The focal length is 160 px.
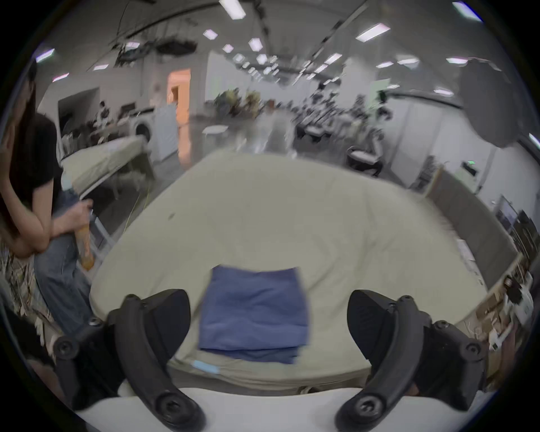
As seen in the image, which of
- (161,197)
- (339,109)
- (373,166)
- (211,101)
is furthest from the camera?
(211,101)

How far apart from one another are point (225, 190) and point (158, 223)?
306mm

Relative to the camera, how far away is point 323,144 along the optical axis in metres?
3.84

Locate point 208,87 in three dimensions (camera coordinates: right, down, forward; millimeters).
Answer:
(-2595, -5438, 4912)

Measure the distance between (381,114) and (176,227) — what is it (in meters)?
3.13

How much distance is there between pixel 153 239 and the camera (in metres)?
0.41

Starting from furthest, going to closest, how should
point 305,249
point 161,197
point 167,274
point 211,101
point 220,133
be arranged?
point 211,101 > point 220,133 > point 161,197 > point 305,249 > point 167,274

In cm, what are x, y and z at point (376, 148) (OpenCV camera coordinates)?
(188.9, -121.6, 227.8)

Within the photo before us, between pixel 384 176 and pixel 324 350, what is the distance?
3.67 metres

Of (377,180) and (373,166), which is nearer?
(377,180)

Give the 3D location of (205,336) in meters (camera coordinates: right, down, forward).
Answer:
(-0.110, 0.205, 0.208)

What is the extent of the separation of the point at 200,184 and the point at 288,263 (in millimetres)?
537

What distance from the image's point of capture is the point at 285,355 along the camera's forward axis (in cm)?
22.8

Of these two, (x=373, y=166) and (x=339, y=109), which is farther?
(x=339, y=109)

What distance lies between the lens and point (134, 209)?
1167mm

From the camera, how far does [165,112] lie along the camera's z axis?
1635 mm

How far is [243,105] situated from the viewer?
6.02 metres

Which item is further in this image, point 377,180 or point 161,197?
point 377,180

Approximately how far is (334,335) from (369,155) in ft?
9.84

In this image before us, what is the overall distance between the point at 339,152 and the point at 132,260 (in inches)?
162.95

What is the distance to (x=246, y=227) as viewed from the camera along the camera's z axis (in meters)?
0.50

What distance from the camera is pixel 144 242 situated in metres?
0.39

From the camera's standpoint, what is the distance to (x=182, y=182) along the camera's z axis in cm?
68.1
